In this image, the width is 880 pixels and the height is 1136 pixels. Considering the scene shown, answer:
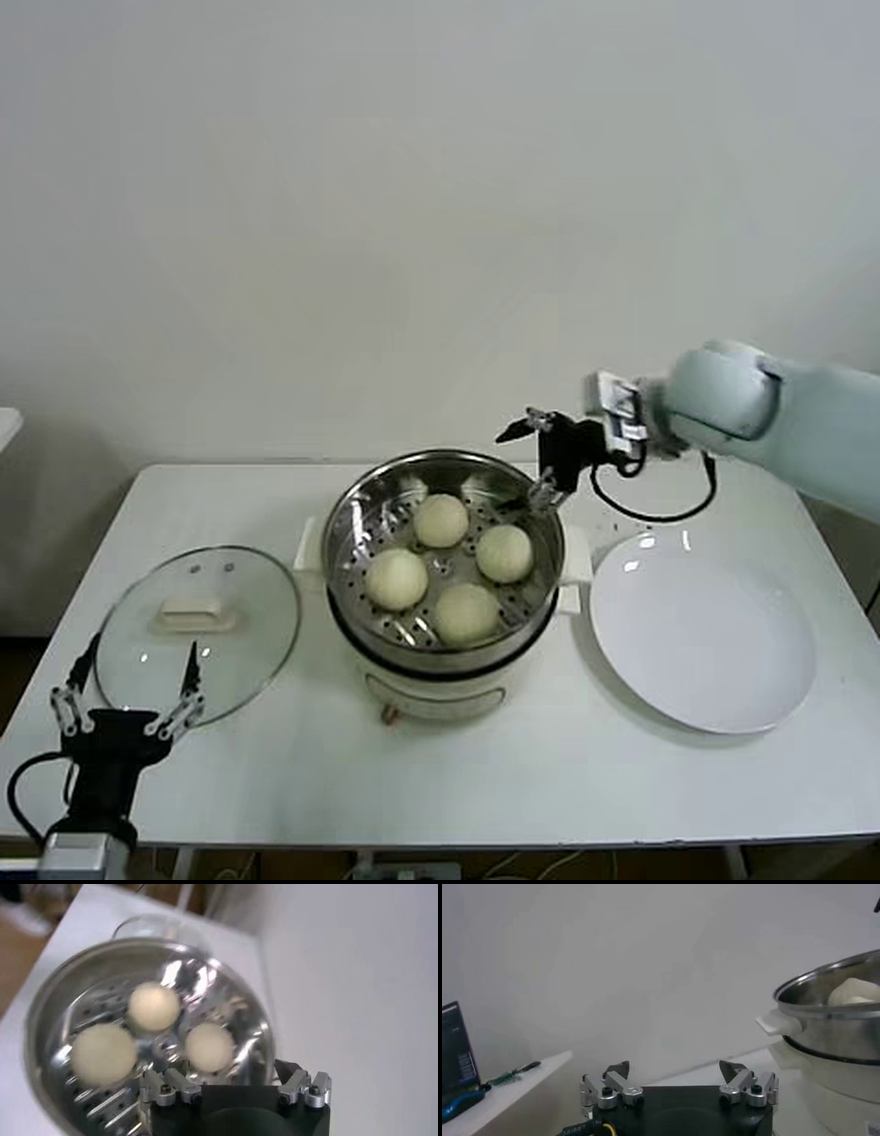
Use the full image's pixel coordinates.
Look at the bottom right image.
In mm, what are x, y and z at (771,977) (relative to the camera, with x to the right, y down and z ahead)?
(320, -103, 655)

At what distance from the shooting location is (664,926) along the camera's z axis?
665mm

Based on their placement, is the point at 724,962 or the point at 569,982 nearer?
the point at 724,962

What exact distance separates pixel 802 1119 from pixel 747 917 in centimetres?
51.2

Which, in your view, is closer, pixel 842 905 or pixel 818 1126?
pixel 818 1126

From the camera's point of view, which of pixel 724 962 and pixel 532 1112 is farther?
pixel 532 1112

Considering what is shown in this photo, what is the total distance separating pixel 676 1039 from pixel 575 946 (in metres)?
0.437

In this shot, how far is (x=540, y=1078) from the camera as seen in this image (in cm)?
53.1

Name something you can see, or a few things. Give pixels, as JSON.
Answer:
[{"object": "steamer", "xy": [832, 1001]}]

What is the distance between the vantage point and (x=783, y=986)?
1.403 feet

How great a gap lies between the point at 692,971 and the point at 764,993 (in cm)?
22.0

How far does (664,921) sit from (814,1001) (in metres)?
0.441

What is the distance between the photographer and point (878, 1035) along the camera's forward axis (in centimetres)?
23.3

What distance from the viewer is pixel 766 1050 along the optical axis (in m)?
0.676

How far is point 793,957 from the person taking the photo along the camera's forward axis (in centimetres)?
63.5

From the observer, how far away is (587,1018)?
757mm

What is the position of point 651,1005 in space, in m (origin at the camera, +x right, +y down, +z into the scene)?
(-0.032, -0.028, 0.719)

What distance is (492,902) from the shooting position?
716mm
